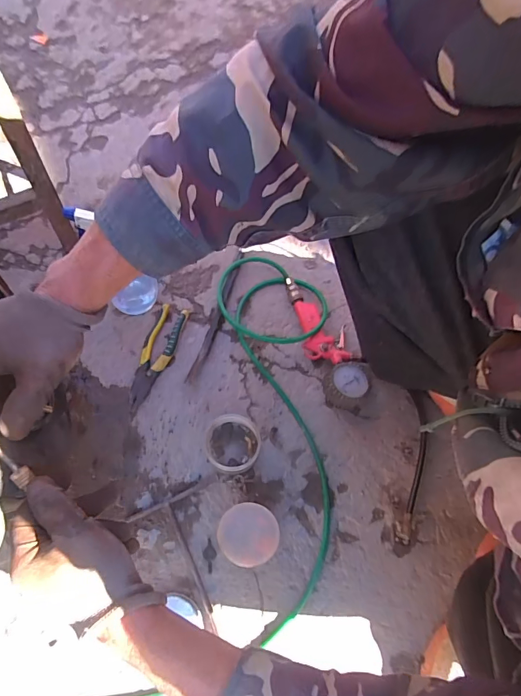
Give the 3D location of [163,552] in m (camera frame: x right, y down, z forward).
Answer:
(-0.142, 0.304, 0.530)

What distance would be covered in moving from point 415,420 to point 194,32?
1002mm

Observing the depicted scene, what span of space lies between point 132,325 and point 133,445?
0.706 ft

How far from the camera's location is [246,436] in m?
0.597

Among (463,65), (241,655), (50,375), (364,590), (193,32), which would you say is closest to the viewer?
(463,65)

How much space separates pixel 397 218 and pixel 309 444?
37.9 centimetres

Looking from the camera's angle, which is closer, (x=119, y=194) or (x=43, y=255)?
(x=119, y=194)

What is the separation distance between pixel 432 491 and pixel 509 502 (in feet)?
1.427

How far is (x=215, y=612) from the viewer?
497mm

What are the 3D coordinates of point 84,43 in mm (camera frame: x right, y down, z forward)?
(-408, -670, 1017)

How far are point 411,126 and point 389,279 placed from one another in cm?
13.8

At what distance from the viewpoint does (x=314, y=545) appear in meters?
0.547

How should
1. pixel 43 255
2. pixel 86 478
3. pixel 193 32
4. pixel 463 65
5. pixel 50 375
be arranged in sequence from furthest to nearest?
1. pixel 193 32
2. pixel 43 255
3. pixel 86 478
4. pixel 50 375
5. pixel 463 65

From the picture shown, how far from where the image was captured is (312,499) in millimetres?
581

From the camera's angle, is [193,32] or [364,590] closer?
[364,590]

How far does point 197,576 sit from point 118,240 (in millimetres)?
454

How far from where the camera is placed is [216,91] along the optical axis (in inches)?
12.18

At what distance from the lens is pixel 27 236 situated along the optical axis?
30.15 inches

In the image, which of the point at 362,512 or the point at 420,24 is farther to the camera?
the point at 362,512

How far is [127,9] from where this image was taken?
3.542ft

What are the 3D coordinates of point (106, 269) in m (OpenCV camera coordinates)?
(-0.129, -0.060, 0.336)

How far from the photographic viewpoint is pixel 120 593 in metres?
0.257

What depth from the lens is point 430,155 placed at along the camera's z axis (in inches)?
11.26
